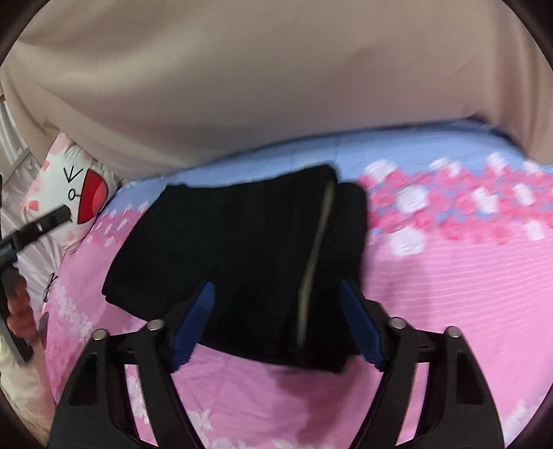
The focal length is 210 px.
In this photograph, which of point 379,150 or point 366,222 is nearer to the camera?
point 366,222

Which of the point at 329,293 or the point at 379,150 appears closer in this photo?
the point at 329,293

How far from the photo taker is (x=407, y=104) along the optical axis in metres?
0.198

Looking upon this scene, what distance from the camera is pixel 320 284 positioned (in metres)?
0.154

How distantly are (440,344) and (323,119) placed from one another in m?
0.272

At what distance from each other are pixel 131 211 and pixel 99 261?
0.501 feet

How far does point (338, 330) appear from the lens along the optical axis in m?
0.130

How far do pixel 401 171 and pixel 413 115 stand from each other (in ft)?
0.306

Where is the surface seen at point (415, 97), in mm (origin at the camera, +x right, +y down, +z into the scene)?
(171, -158, 182)

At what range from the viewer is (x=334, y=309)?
14.0 centimetres

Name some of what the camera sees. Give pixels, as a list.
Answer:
- pants [242, 248]

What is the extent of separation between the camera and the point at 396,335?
6.4 centimetres

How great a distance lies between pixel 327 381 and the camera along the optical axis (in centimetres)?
12.3

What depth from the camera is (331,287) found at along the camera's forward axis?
15.2 cm

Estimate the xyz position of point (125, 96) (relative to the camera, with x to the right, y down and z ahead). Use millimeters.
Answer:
(-223, -193, 210)

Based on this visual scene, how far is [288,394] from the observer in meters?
0.124

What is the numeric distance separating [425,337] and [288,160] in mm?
288

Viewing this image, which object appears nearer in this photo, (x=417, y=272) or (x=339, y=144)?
(x=417, y=272)
